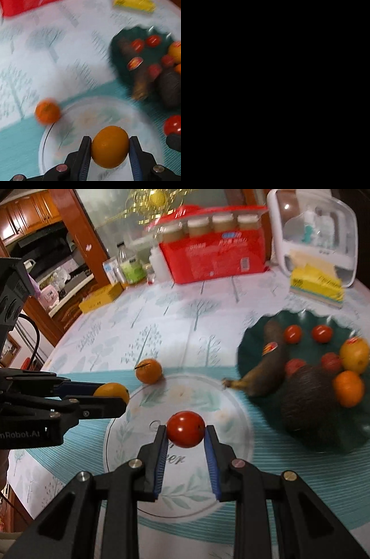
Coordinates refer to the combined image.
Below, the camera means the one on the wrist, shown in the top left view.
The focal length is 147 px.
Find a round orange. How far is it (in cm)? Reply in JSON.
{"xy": [109, 146], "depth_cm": 10.6}
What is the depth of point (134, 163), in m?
0.094
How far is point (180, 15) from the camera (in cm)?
47.9
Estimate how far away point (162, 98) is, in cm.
24.3
